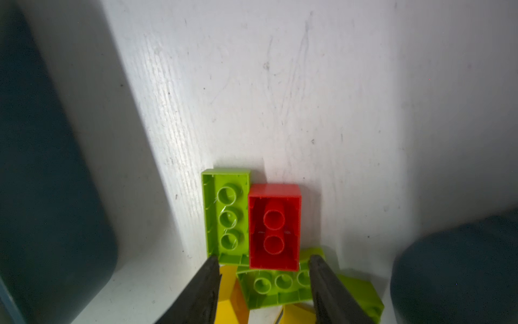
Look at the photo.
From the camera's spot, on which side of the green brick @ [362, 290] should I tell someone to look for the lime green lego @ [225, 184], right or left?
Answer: left
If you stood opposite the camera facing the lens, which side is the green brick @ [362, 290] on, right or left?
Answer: left
